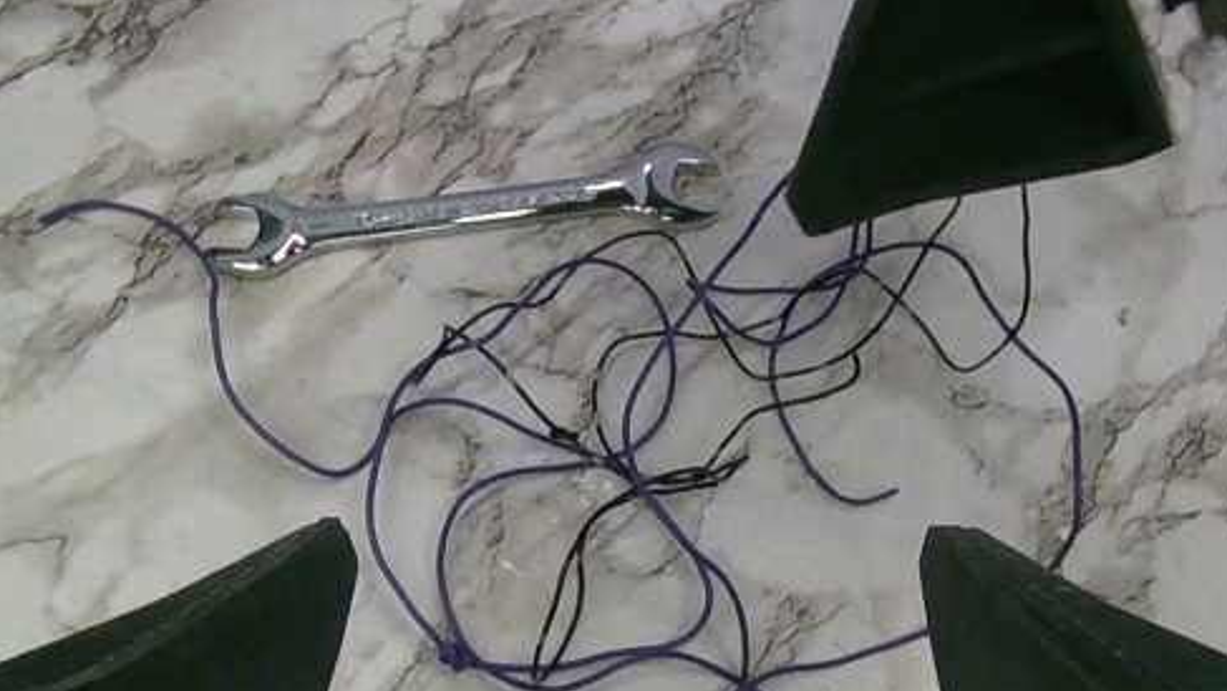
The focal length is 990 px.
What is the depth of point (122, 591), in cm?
23.8
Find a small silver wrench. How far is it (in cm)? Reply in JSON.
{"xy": [641, 190], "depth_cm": 30.3}
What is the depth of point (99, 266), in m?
0.265
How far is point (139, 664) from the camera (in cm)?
9.3
